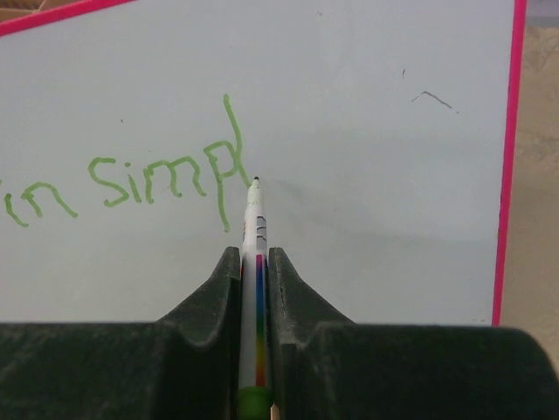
Operator: From this vantage point, how far off is the spot at pixel 15,235?
a. 9 inches b. 17 inches c. 5 inches d. 2 inches
Robot: a. 9 inches
Operator: From this vantage point, how far off is the spot at pixel 367,38?
a. 8 inches b. 3 inches c. 12 inches d. 5 inches
Robot: a. 8 inches
Operator: From this vantage point, how far off is the spot at pixel 222,80?
a. 12 inches b. 5 inches c. 8 inches
Robot: c. 8 inches
Operator: From this vantage point, how far off is the spot at pixel 223,115?
a. 2 inches b. 4 inches c. 8 inches
Robot: c. 8 inches
Operator: From this vantage point, how far off is the spot at pixel 427,54?
a. 15 inches b. 8 inches
Robot: b. 8 inches
Operator: From this vantage point, how far off is the spot at pixel 363,310?
a. 5 inches b. 2 inches c. 22 inches d. 11 inches
Robot: d. 11 inches
